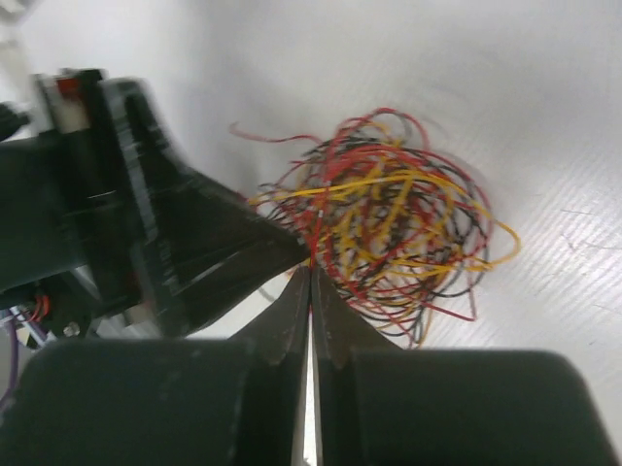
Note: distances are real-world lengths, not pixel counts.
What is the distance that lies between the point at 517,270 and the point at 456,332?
4.8cm

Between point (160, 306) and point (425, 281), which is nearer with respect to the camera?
point (160, 306)

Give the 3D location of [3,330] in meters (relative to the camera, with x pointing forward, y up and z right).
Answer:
(0.436, -0.107, -0.358)

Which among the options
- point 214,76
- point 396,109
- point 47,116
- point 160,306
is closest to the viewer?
point 47,116

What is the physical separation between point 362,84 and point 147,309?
0.16 meters

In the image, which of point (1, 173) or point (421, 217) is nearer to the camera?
point (1, 173)

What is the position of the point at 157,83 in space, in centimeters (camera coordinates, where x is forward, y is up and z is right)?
(27.8, 11.5, -11.4)

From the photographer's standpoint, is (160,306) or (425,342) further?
(425,342)

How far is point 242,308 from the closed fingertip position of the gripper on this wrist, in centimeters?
14.1

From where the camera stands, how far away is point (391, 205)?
0.20m

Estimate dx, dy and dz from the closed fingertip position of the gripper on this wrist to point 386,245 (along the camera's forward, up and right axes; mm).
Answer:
(58, 14, 42)

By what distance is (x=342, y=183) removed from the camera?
0.715 feet

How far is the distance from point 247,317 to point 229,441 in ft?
0.83

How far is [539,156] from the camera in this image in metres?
0.18

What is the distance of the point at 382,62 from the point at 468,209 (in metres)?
0.09

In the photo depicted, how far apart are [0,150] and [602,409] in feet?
0.92

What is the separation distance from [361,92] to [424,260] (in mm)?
101

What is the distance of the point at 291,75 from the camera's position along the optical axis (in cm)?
23.1

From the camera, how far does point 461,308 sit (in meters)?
0.21

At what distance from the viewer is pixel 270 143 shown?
244 millimetres

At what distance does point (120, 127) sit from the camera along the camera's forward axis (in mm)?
121

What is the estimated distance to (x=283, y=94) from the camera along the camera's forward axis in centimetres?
23.5

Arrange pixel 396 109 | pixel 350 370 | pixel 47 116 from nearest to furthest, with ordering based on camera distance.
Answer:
pixel 350 370 < pixel 47 116 < pixel 396 109

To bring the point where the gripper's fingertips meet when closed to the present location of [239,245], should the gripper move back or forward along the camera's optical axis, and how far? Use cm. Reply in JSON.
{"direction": "forward", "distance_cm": 2.1}

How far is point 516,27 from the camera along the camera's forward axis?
178 millimetres

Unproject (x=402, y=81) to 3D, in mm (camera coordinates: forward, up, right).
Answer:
(203, 85, 49)

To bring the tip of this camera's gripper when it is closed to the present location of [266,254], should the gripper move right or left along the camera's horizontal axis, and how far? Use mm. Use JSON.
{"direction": "left", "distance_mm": 20}
